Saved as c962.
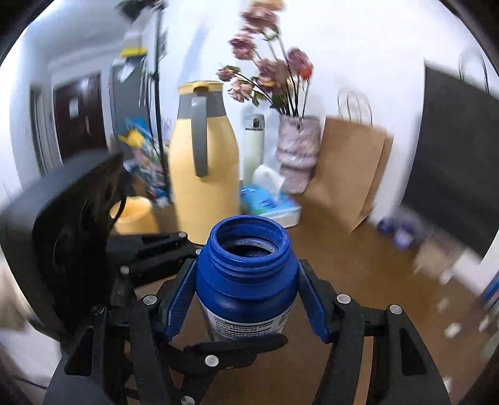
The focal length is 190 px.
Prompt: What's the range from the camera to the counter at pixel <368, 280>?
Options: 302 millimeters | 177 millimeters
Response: 302 millimeters

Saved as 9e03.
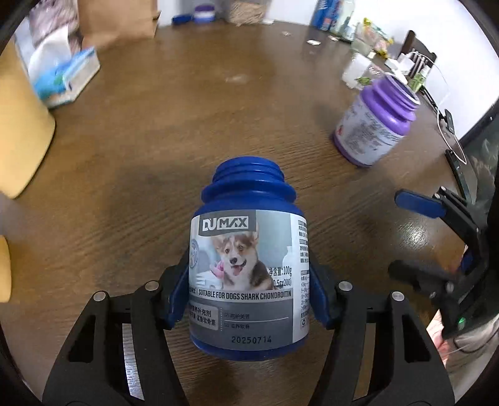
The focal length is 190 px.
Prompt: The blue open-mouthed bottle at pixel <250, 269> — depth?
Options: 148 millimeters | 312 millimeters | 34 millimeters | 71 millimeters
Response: 71 millimeters

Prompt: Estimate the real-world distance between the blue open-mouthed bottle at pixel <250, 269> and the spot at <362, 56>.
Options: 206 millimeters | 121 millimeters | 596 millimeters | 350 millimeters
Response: 350 millimeters

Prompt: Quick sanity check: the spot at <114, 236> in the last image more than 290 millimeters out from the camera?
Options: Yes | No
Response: No

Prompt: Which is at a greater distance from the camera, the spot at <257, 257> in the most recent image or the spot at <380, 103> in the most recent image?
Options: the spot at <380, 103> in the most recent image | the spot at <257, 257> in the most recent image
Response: the spot at <380, 103> in the most recent image

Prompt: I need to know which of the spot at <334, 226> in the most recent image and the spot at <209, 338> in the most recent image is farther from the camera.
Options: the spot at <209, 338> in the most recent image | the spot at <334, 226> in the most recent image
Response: the spot at <334, 226> in the most recent image

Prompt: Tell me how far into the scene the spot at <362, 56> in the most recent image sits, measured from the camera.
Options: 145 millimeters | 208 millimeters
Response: 208 millimeters

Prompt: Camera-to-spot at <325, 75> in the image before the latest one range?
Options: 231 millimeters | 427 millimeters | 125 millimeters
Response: 427 millimeters

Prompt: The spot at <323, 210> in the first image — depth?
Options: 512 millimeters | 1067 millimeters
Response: 512 millimeters

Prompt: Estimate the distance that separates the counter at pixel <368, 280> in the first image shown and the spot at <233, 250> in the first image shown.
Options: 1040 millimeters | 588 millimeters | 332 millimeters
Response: 332 millimeters

